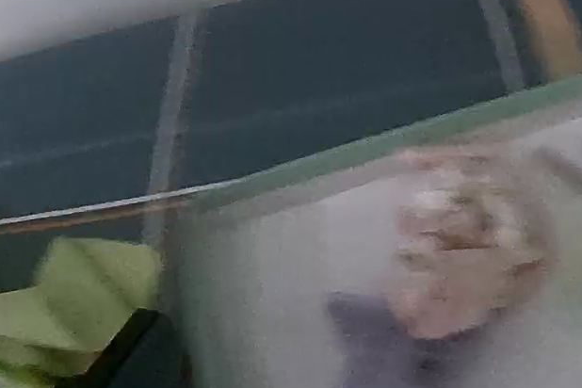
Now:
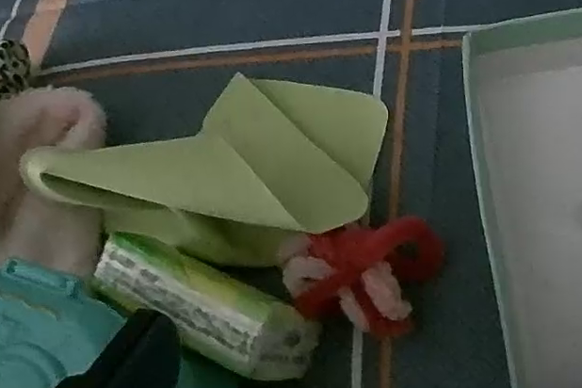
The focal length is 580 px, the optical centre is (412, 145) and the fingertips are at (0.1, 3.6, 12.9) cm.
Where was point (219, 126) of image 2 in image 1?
[47, 277]
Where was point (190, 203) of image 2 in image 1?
[18, 337]
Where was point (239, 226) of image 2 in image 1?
[61, 351]
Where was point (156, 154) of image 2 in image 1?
out of view
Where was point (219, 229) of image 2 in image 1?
[48, 353]
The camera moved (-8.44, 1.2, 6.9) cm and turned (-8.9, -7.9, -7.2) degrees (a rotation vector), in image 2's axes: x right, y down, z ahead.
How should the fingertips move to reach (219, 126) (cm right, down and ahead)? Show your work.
In image 1: (47, 277)
Lens distortion: too large to triangulate
Depth ≈ 22.3 cm
Right of the camera ≈ -7.7 cm
Down from the camera ≈ -0.8 cm
From the fingertips = (right, down, depth) − fingertips = (-7.7, -0.8, 22.3) − (0.1, 3.6, 12.9) = (-7.8, -4.4, 9.4) cm
If I closed now, would that point be between the fingertips? no
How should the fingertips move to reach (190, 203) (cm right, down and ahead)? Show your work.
In image 1: (18, 337)
Lens distortion: too large to triangulate
Depth ≈ 16.4 cm
Right of the camera ≈ -6.6 cm
Down from the camera ≈ 1.7 cm
From the fingertips = (right, down, depth) − fingertips = (-6.6, 1.7, 16.4) − (0.1, 3.6, 12.9) = (-6.7, -1.9, 3.5) cm
If I closed now, would that point be between the fingertips? no
